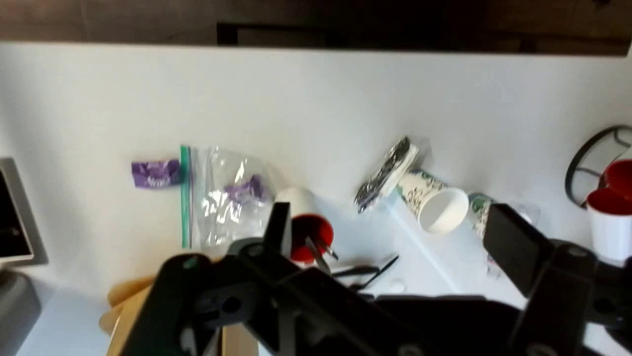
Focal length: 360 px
From where the picture was taken, point (207, 91) is about 524 mm away.
In the real scene, point (200, 29) and point (554, 27) are separated by 1111 mm, point to point.
The distance from the camera to point (603, 288) is 110 mm.
Straight-line distance, point (211, 215) to point (603, 288): 561 mm.
Straight-line distance, point (179, 312) to point (207, 91): 481 mm.
The distance from the camera to point (200, 29) comes out to 1308 mm.
